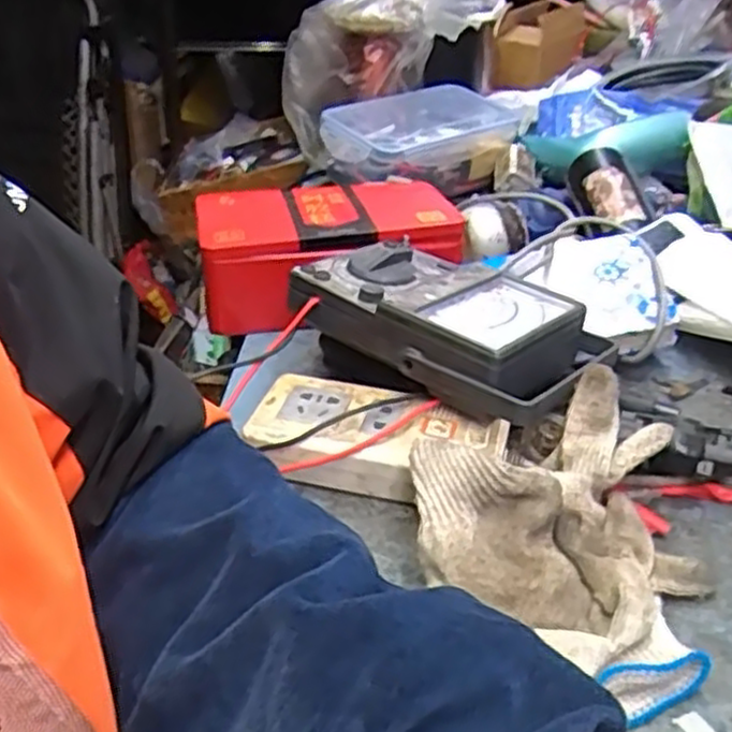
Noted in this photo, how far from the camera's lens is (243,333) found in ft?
2.10

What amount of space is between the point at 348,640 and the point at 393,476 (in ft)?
0.65

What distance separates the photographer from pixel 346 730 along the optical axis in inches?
9.14

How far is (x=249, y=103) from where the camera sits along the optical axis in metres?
1.99

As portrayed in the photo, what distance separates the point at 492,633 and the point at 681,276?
44.1 centimetres

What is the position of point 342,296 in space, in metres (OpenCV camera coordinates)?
(-0.015, -0.044, 0.511)

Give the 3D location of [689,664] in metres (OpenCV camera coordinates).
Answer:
(0.140, 0.129, 0.347)

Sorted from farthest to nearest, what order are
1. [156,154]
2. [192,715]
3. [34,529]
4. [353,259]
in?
[156,154]
[353,259]
[192,715]
[34,529]

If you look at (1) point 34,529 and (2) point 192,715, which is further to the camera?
(2) point 192,715

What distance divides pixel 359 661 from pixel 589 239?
0.47 metres

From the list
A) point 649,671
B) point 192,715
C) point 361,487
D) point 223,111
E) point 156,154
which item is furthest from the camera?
point 223,111

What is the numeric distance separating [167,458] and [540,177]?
2.177 ft

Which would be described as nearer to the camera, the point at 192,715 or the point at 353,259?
the point at 192,715

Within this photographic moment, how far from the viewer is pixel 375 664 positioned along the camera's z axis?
24.3 cm

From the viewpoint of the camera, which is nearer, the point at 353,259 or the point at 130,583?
the point at 130,583

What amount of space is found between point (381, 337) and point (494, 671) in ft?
0.89

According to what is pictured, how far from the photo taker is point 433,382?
47.4cm

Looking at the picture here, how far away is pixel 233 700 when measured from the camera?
0.26m

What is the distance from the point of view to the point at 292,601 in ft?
0.87

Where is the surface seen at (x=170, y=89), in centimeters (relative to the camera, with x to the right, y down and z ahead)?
(-51.3, -72.4, 211.8)

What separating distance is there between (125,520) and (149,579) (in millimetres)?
28

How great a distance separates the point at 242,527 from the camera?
0.992ft

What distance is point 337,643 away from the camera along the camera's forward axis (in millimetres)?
249
